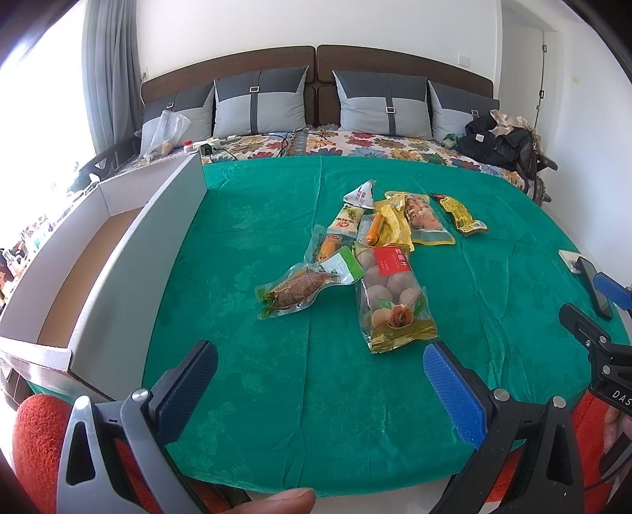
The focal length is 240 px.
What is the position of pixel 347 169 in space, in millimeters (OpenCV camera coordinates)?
(69, -251, 560)

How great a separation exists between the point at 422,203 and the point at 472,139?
111.3 cm

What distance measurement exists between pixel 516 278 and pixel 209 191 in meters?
0.626

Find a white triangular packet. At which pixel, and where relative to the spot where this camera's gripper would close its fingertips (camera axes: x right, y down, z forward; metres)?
[361, 193], offset (0.073, -0.166, 0.264)

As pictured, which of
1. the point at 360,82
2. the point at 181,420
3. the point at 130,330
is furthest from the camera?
the point at 360,82

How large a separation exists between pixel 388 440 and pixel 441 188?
53.7cm

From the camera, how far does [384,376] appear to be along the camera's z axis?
0.206 metres

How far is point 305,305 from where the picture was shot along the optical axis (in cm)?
24.8

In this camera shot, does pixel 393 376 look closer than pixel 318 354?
Yes

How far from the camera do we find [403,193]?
1.406ft

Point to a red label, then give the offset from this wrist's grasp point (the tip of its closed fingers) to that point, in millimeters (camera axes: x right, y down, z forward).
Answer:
(393, 261), offset (76, -45, 110)

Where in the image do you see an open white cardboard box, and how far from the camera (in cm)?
[118,253], 18.3 cm

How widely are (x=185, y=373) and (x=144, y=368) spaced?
0.642 ft

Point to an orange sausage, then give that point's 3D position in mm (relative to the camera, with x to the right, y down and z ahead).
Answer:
[373, 229], at (75, -58, 327)

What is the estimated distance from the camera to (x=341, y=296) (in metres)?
0.277

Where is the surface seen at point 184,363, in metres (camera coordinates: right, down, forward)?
(-0.055, 0.037, 0.083)

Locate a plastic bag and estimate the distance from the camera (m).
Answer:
[166, 130], 1.056 m

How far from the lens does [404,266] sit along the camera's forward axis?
0.232m

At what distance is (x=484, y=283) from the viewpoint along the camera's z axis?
287 millimetres

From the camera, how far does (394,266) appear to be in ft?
0.771

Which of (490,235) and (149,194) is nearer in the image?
(490,235)

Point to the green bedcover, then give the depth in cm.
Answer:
[276, 395], 19.5 cm

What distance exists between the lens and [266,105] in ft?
3.567
